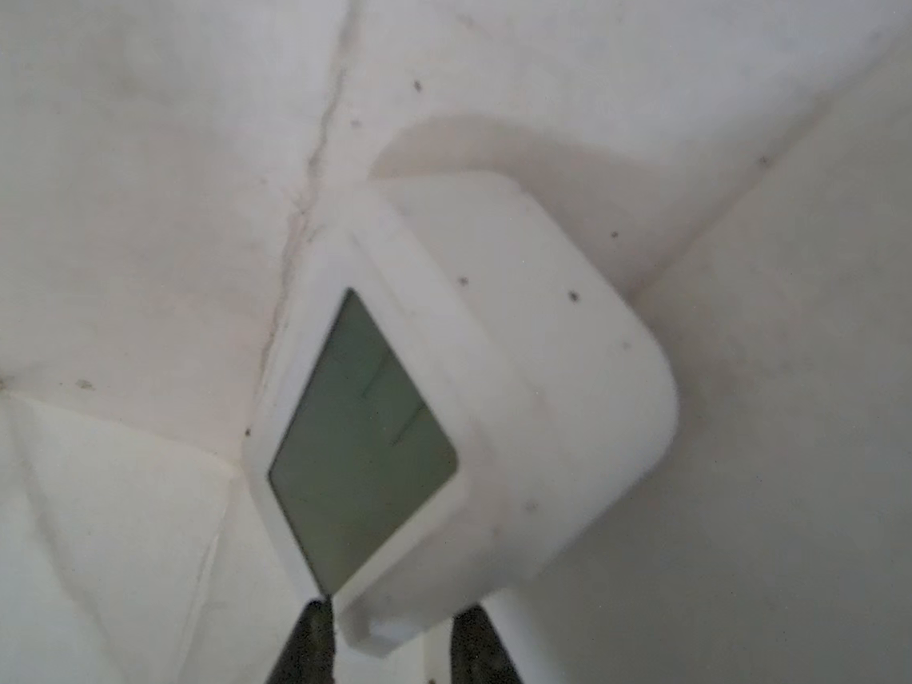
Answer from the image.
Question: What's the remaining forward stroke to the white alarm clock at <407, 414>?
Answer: Approx. 0.6 cm.

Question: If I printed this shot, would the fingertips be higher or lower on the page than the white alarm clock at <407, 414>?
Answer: Lower.

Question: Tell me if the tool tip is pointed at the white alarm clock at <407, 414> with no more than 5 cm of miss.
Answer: Yes.

